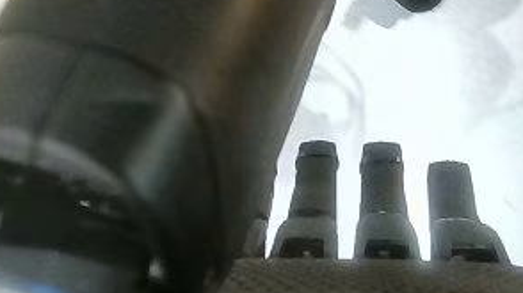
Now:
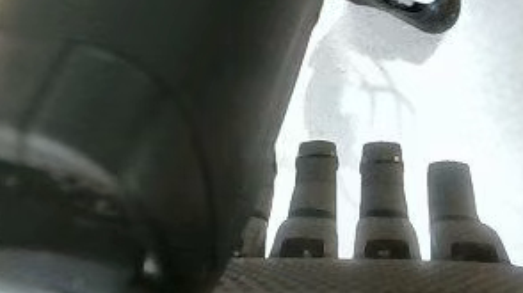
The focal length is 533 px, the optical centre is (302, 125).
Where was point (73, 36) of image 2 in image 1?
on the gripper
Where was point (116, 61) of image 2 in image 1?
on the gripper
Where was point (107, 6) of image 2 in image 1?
on the gripper
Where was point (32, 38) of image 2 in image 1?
on the gripper
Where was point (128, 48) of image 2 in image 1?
on the gripper
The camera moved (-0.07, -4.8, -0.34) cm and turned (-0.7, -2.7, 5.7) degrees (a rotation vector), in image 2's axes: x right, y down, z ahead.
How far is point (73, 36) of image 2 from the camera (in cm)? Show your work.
Match in image 1: it moves with the camera, so can't triangulate
Estimated depth ≈ 5.2 cm
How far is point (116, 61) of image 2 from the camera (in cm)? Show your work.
Match in image 1: it moves with the camera, so can't triangulate
Estimated depth ≈ 5.2 cm
